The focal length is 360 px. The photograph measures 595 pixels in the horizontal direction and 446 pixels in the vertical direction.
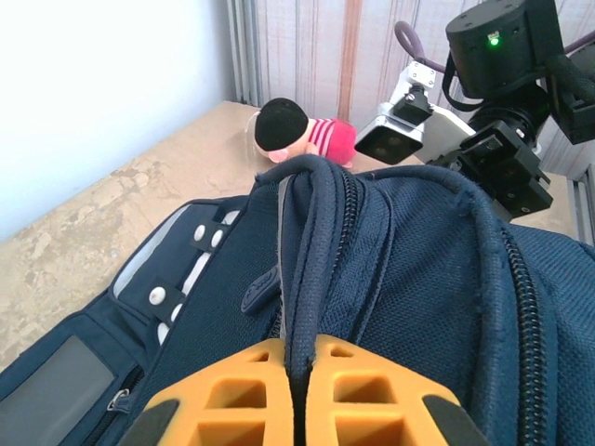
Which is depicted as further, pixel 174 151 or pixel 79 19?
pixel 174 151

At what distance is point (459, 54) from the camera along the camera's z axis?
26.9 cm

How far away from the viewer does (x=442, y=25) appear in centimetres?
63.0

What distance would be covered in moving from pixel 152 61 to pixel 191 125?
0.453 ft

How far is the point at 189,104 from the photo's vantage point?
0.811 meters

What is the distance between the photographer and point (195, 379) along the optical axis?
0.229 feet

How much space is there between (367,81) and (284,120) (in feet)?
0.854

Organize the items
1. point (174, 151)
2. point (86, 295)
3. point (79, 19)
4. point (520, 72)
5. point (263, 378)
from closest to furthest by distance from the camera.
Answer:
point (263, 378), point (520, 72), point (86, 295), point (79, 19), point (174, 151)

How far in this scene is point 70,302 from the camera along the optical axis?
417 millimetres

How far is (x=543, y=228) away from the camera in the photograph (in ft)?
1.712

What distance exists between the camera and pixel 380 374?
70 millimetres

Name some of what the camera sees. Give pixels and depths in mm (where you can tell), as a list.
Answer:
- bag (418,279)
- dark fabric strap (311,242): 88 mm

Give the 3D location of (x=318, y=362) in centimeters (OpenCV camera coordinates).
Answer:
(0.5, 2.9, 7.5)

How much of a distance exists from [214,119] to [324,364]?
2.524ft

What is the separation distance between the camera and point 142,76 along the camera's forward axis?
67.7 cm

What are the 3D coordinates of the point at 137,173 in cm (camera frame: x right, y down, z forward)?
(-26.9, -8.1, 62.0)

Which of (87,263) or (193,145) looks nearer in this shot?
(87,263)

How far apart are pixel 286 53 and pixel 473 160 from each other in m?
0.643
